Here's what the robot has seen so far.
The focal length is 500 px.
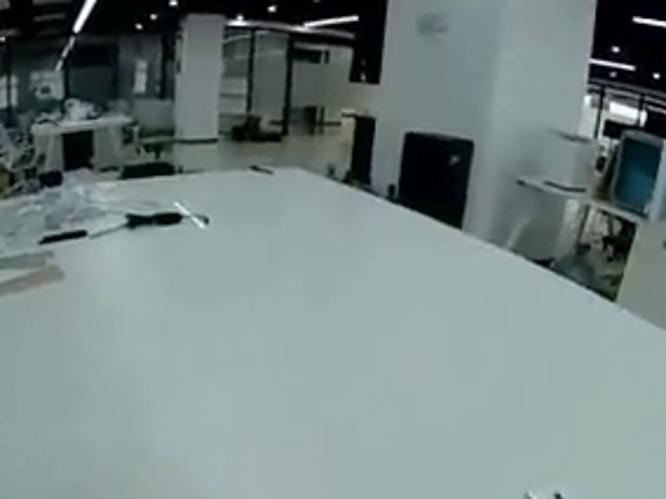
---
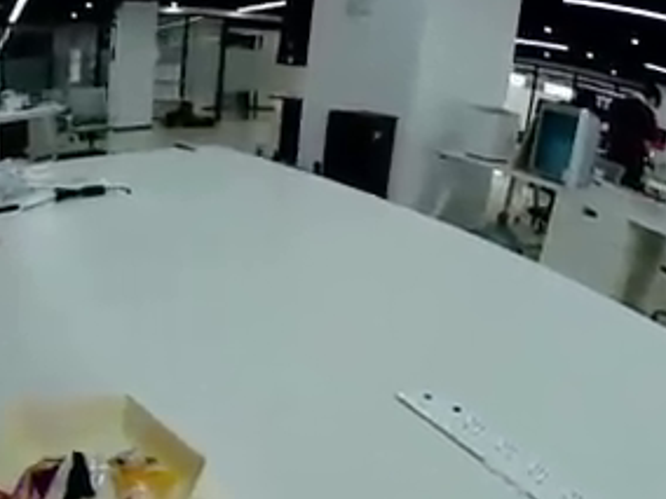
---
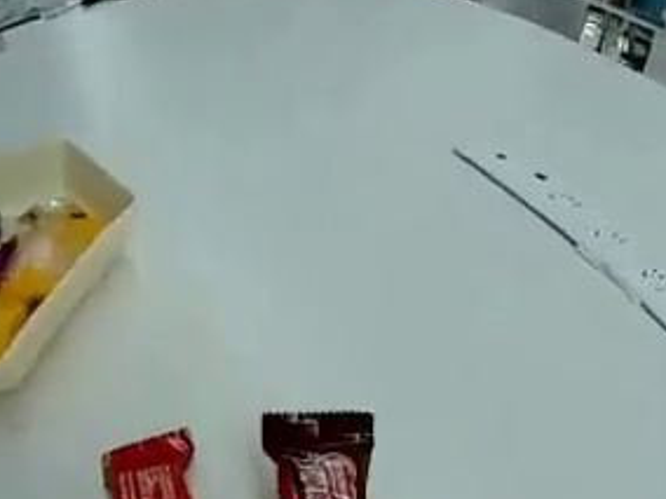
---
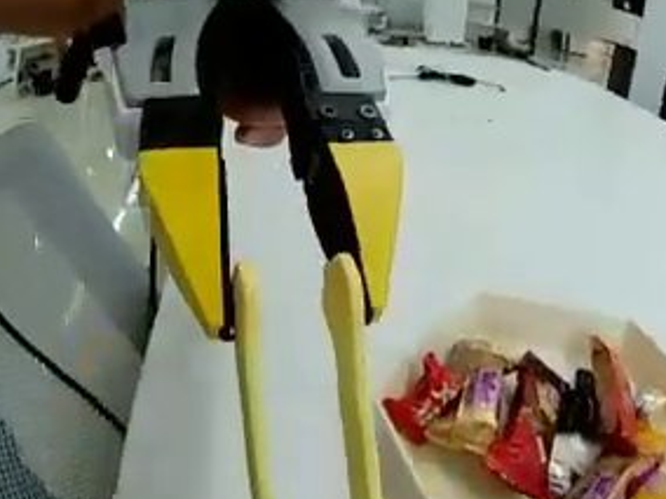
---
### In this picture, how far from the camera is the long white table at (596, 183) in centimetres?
It's roughly 60.8 cm from the lens.

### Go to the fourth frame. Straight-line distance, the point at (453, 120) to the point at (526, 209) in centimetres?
Around 34.3 cm, point to point.

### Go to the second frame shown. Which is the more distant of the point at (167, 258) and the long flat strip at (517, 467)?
The point at (167, 258), it's more distant.

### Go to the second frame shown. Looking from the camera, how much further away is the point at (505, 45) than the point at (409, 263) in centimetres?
232.4 cm.

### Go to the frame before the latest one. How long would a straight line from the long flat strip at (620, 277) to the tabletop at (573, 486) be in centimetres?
Approximately 15.1 cm.

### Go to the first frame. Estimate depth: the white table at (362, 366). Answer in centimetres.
Maybe 61.9 cm.

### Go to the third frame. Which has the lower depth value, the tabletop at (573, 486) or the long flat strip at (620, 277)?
The tabletop is in front.

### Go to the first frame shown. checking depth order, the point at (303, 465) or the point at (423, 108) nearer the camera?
The closer one is the point at (303, 465).

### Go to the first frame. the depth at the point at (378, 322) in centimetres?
74.3 cm, roughly.

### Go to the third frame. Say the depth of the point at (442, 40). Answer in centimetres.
Looks like 65.2 cm.

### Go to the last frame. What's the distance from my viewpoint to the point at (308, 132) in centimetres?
I'd say 13.9 cm.

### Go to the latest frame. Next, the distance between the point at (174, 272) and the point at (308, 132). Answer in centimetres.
Estimated: 5.6 cm.

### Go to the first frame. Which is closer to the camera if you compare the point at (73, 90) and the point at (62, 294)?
the point at (62, 294)

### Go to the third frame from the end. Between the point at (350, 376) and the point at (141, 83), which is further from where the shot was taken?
The point at (141, 83) is deeper.

